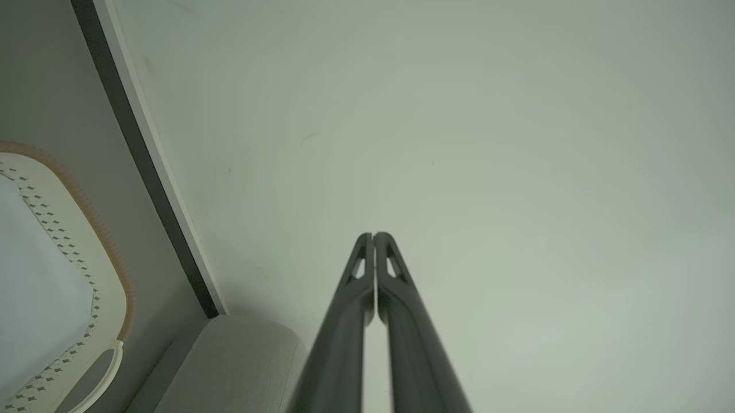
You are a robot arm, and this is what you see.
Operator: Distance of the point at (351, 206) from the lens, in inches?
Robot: Depth: 24.3 inches.
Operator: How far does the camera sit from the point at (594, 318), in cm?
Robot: Its depth is about 77.9 centimeters.
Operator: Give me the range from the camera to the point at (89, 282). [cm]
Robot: The depth is 38.3 centimeters.
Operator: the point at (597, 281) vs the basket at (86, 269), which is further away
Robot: The point at (597, 281) is the more distant one.
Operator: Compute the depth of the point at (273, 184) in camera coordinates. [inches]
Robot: Depth: 23.4 inches.
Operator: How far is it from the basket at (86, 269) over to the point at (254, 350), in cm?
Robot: My estimate is 35.2 centimeters.
